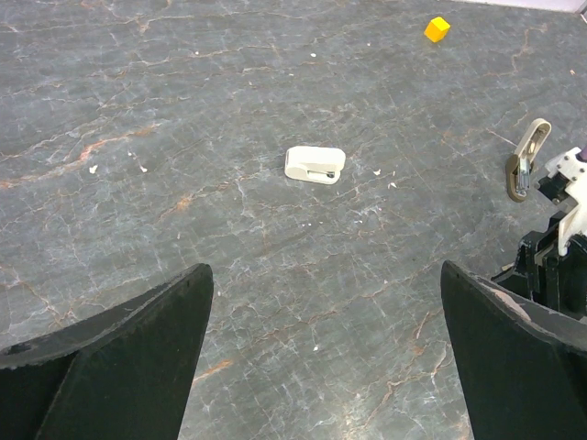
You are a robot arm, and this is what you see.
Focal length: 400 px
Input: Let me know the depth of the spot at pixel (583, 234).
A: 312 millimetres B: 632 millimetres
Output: A
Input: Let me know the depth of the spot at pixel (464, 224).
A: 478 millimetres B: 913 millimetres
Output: A
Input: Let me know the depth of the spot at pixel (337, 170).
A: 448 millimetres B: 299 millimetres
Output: A
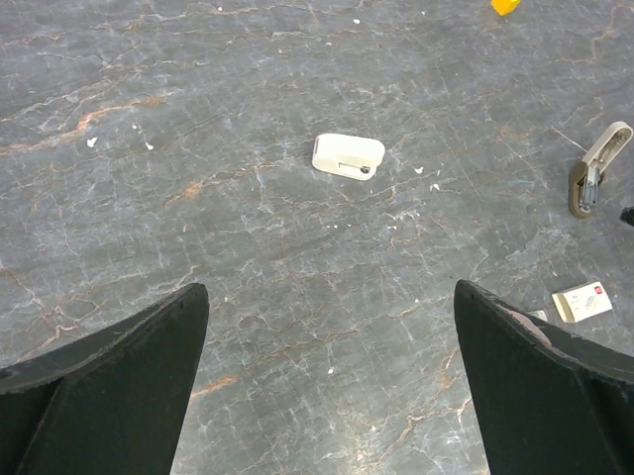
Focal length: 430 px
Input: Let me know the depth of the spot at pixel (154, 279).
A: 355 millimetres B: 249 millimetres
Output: A
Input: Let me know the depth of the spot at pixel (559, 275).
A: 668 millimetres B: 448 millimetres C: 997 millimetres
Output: B
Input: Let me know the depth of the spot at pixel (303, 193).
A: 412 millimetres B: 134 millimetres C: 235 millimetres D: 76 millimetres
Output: A
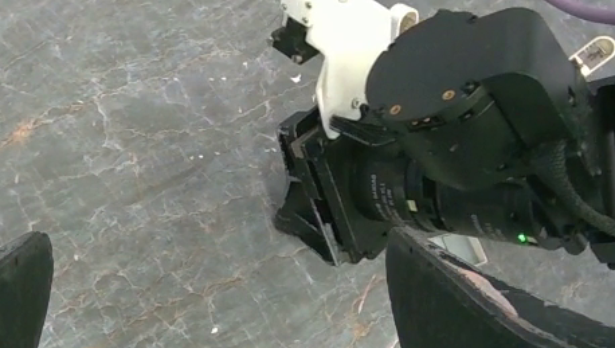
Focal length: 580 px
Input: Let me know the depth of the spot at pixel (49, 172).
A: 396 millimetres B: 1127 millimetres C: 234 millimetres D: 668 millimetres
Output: A
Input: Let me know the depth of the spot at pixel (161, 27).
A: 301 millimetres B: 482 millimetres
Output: B
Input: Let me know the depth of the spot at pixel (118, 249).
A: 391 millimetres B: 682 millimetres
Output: A
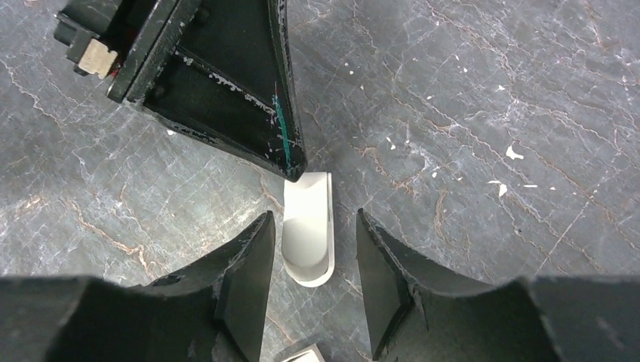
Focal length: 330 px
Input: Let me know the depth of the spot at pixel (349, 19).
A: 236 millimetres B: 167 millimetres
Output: A
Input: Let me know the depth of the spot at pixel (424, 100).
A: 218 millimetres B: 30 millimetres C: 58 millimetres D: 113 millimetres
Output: A
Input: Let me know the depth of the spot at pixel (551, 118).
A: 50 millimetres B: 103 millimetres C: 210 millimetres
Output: C
